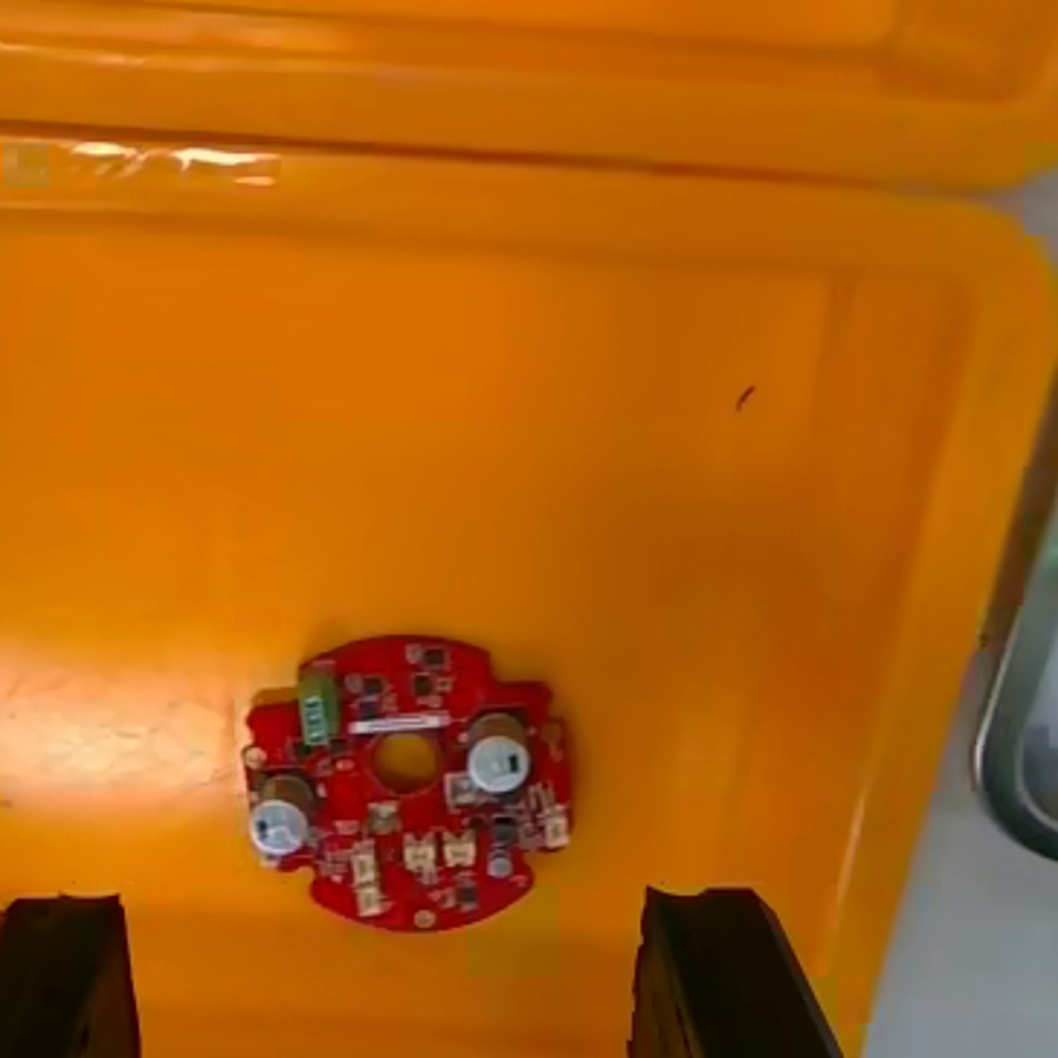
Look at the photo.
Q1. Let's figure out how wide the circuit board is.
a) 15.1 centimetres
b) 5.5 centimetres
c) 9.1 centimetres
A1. c)

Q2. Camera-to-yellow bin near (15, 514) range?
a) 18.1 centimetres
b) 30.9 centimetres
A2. b)

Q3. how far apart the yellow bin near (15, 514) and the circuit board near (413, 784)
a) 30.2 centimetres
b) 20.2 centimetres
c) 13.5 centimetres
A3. c)

